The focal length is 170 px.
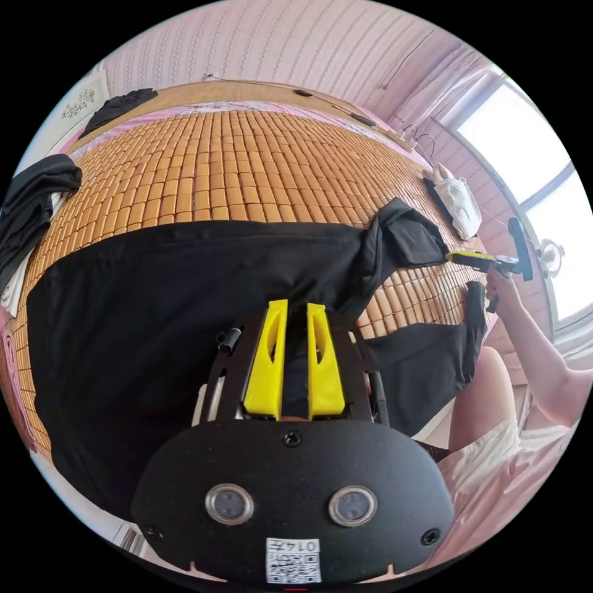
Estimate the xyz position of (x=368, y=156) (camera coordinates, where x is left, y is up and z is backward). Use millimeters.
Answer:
(-220, 469, -417)

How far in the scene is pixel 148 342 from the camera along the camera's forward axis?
0.131 m

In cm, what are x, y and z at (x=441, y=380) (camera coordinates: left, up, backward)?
(-26.1, -14.3, -23.7)

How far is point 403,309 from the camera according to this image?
25.4 centimetres

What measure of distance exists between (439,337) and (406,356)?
0.107m

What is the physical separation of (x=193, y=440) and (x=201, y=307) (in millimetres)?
141

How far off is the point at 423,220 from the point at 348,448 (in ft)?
1.595

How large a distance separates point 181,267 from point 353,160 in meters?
0.492

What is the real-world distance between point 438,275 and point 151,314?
511 millimetres

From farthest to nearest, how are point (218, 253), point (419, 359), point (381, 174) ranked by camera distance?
point (381, 174) → point (419, 359) → point (218, 253)

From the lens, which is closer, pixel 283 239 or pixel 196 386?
pixel 196 386

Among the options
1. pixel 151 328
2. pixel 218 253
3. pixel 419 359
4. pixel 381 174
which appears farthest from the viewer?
pixel 381 174

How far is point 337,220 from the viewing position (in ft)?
0.881

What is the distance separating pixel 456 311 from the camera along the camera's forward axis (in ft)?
1.023

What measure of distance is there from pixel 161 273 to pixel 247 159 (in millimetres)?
267

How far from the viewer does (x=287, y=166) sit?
0.920 ft

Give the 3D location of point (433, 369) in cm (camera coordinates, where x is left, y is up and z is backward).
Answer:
(-23.2, -11.7, -23.6)

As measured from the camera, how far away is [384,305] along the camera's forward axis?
0.244 metres

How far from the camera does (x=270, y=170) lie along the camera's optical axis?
0.264 metres

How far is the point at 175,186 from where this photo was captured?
196mm

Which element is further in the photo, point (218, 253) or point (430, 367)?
point (430, 367)

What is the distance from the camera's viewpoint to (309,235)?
22.2 centimetres

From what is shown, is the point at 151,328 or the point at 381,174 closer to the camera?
the point at 151,328
